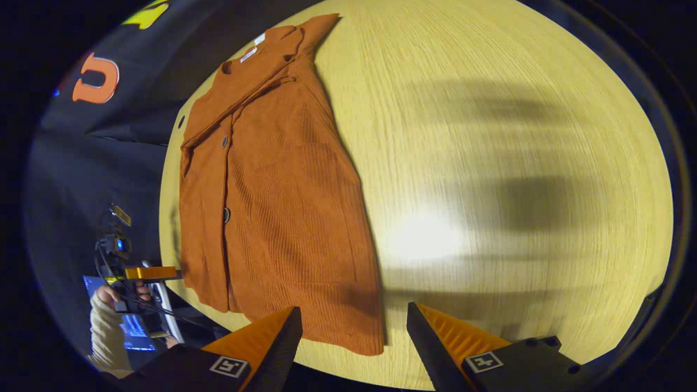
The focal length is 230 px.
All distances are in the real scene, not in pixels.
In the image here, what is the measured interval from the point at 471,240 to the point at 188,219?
0.50 m

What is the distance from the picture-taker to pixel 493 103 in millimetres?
142

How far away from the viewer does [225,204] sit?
29.3 centimetres

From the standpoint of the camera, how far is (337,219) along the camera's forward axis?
18.6 cm

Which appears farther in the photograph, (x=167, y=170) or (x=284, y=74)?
(x=167, y=170)

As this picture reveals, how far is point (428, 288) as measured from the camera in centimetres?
14.6

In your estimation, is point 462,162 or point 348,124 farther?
point 348,124

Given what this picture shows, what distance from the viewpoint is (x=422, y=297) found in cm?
14.7

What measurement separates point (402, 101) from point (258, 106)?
22.2 cm

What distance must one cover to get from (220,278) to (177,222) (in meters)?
0.33

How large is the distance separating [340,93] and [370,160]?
105 mm

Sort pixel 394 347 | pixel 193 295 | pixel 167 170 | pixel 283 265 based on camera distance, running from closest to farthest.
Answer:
pixel 394 347
pixel 283 265
pixel 193 295
pixel 167 170

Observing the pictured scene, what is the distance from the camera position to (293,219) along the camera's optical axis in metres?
0.21

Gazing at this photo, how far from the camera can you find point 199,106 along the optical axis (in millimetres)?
423

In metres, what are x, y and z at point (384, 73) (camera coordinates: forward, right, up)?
(0.201, 0.036, 0.148)

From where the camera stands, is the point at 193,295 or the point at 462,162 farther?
the point at 193,295

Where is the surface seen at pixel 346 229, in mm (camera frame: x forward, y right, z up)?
(180, -2, -31)

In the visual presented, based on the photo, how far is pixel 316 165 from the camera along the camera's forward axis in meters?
0.20

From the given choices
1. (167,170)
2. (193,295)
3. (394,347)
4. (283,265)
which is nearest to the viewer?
(394,347)

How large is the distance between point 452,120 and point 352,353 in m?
0.25

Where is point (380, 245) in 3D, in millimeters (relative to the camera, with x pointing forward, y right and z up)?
(173, 26, -45)

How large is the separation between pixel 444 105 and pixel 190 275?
0.53m

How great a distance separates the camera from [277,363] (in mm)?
72
